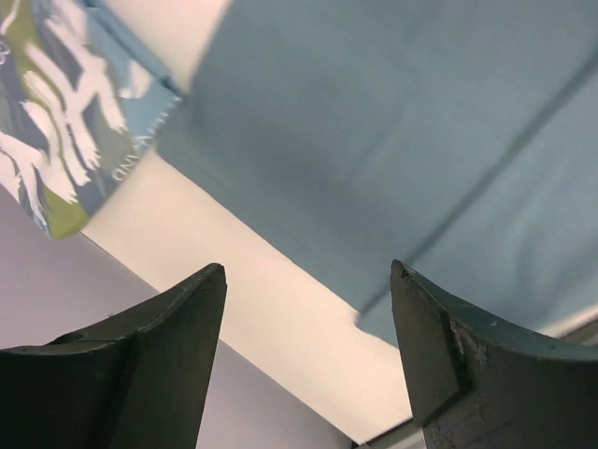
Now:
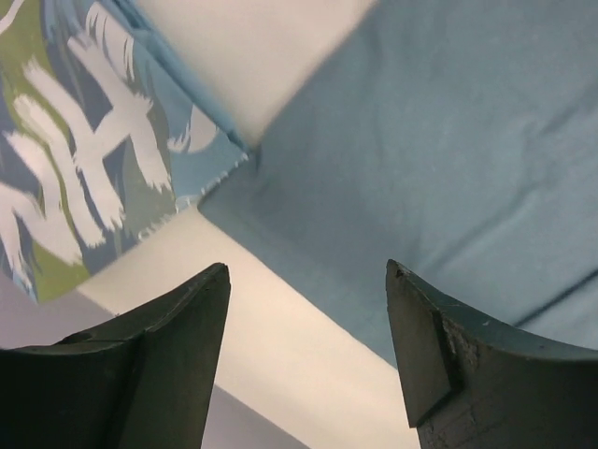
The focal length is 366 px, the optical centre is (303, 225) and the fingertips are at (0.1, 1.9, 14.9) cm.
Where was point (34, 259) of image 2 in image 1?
[45, 201]
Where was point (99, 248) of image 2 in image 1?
[86, 186]
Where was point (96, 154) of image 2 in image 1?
[78, 109]
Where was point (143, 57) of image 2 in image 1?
[95, 27]
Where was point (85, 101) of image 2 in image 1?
[66, 68]
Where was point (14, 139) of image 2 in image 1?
[28, 107]
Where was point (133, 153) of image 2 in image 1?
[100, 105]
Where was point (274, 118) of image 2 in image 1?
[195, 64]
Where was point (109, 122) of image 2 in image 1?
[83, 82]
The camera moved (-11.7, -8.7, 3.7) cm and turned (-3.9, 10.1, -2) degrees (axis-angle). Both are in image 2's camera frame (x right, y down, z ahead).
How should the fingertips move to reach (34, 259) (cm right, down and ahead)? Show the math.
Match in image 1: (45, 201)
Lens distortion: small
Corrected for the turn = (45, 201) rotated by (3.9, -10.1, 2) degrees = (-68, 158)
Shift in x = -68 - 34 = -102 px
Pixels from centre = -68 - 303 = -371 px
Depth = (focal length * move right - pixels from centre * move ahead) / shift = (366 * (-11.7) - (-371) * 3.7) / (-102) = (-4282.2 - (-1372.7)) / (-102) = -2909.5 / (-102) = 28.5 cm
Right of the camera ~ -21.3 cm
Down from the camera ~ 2.7 cm
Offset = (right, down, depth) - fingertips = (-21.3, 2.7, 28.5) - (0.1, 1.9, 14.9) = (-21.4, 0.8, 13.6) cm
Is that point where the fingertips would close? no
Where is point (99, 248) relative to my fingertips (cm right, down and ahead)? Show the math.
Match in image 1: (86, 186)
Lens distortion: small
Corrected for the turn = (86, 186) rotated by (3.9, -10.1, 2) degrees = (-14, 143)
Shift in x = -14 - 99 = -113 px
Pixels from centre = -14 - 303 = -317 px
Depth = (focal length * move right - pixels from centre * move ahead) / shift = (366 * (-11.7) - (-317) * 3.7) / (-113) = (-4282.2 - (-1172.9)) / (-113) = -3109.3 / (-113) = 27.5 cm
Right of the camera ~ -15.5 cm
Down from the camera ~ 1.8 cm
Offset = (right, down, depth) - fingertips = (-15.5, 1.8, 27.5) - (0.1, 1.9, 14.9) = (-15.6, -0.1, 12.6) cm
Is that point where the fingertips would close? no
